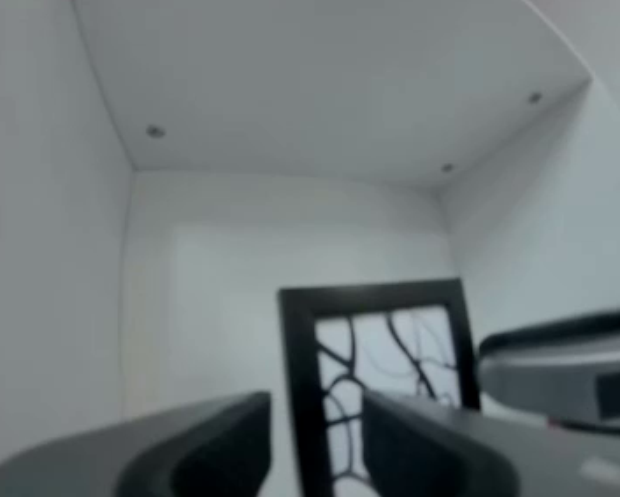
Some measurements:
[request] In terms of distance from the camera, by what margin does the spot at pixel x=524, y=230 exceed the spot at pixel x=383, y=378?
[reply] 118 millimeters
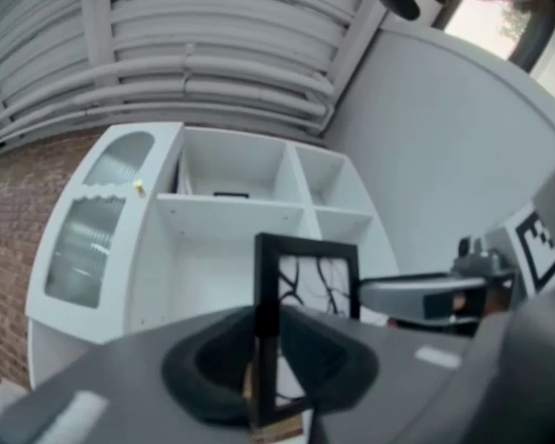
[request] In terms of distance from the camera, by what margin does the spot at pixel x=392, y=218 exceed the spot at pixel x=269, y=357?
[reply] 714 millimeters
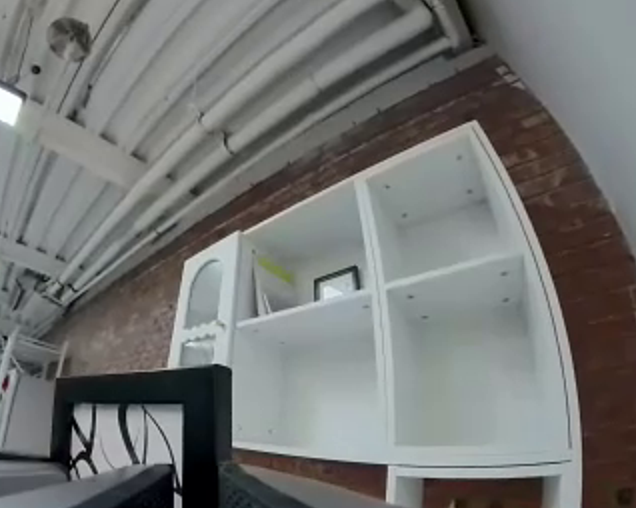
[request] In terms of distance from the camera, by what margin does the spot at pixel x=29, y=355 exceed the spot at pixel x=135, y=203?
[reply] 625 millimeters
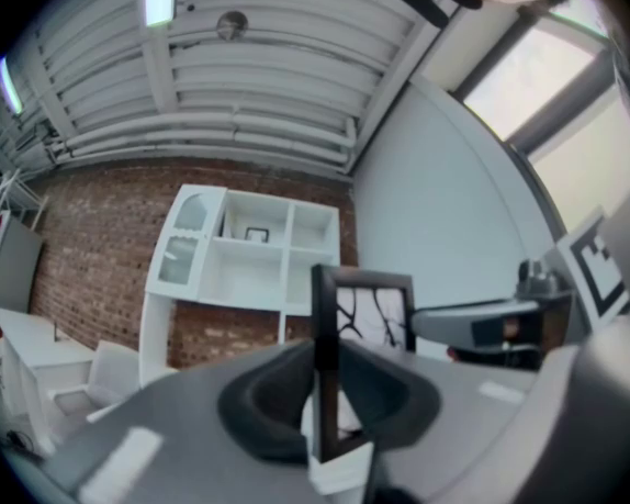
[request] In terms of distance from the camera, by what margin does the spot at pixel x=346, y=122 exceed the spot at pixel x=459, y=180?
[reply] 761 millimeters
